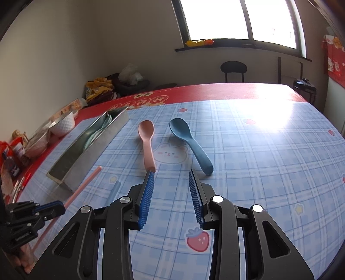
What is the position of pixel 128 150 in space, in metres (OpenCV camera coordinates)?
(-0.086, 0.015, 0.266)

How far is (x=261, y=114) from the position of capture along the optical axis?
0.865 ft

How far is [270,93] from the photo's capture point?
0.35m

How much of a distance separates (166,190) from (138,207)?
0.10m

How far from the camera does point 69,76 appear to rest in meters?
0.76

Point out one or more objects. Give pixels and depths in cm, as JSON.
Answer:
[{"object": "pink spoon", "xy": [147, 146], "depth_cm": 22.8}]

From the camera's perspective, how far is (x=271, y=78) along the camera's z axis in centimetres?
92.6

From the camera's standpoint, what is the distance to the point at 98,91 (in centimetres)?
87.4

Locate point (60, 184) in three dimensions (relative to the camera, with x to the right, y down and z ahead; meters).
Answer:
(-0.190, 0.071, 0.164)

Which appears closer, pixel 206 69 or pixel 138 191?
pixel 138 191

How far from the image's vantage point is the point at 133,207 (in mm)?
74

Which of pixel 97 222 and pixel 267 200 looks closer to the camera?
pixel 97 222

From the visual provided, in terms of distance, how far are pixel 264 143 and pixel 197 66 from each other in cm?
113.5

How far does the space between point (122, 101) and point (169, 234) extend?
60.1 centimetres

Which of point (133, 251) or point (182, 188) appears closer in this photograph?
point (133, 251)

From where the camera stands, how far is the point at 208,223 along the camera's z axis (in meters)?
0.06

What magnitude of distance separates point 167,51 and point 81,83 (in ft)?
2.75

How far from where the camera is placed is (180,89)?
52.7 cm
